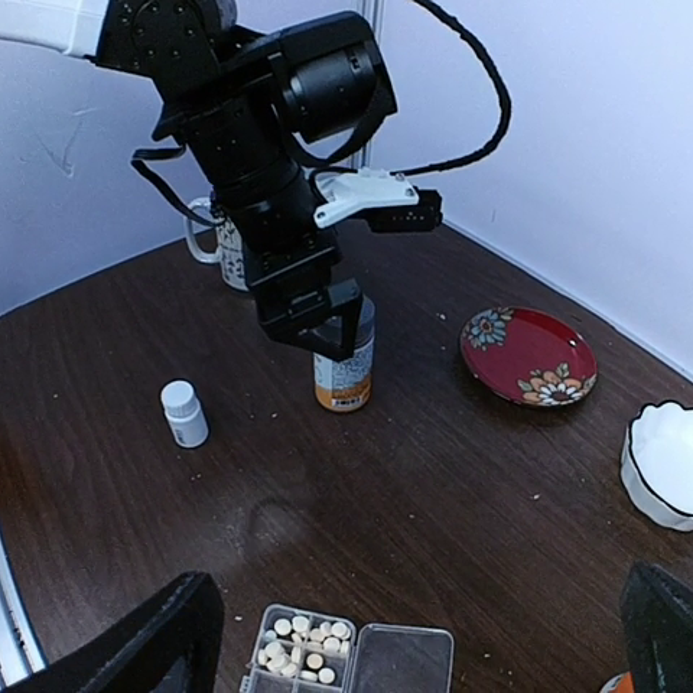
Once the image is turned upside down by a half-turn rotation, is the small white bottle near (184, 412) on the left or right of the pill bottle near (341, 381)?
Right
After mirroring the image horizontally, which of the two has the larger x coordinate, the small white bottle near (184, 412) or the pill bottle near (341, 381)?
The small white bottle
